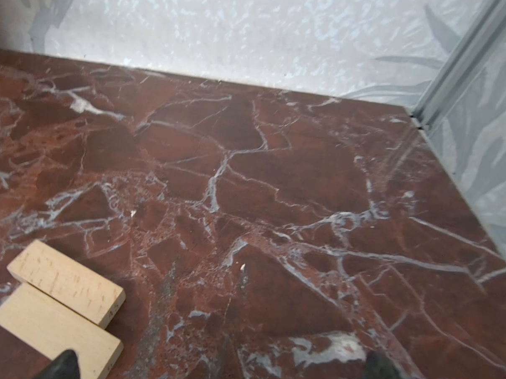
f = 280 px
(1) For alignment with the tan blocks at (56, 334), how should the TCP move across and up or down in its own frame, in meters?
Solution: left 0.095 meters; down 0.056 meters
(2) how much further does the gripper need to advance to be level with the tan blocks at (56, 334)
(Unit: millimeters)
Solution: 58 millimeters
